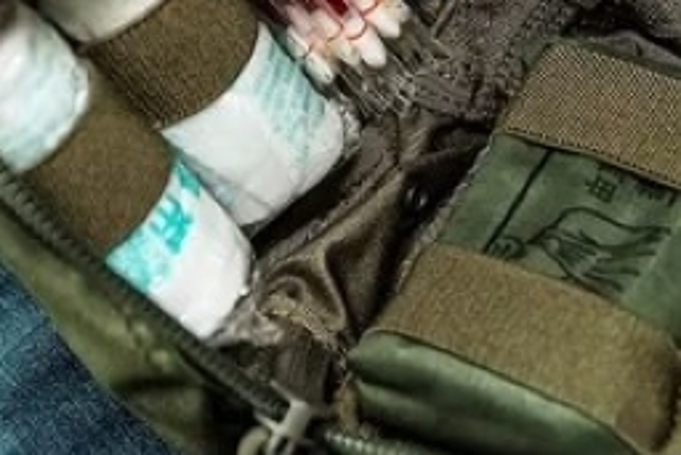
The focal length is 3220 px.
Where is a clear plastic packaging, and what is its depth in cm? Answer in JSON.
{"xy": [49, 115], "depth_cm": 76.2}
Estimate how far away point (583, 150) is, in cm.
82.7
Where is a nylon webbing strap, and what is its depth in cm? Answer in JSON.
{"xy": [541, 339], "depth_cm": 78.3}
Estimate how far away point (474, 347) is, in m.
0.785
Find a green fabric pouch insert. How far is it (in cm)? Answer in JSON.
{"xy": [575, 270], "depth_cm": 80.5}
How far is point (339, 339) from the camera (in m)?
0.819
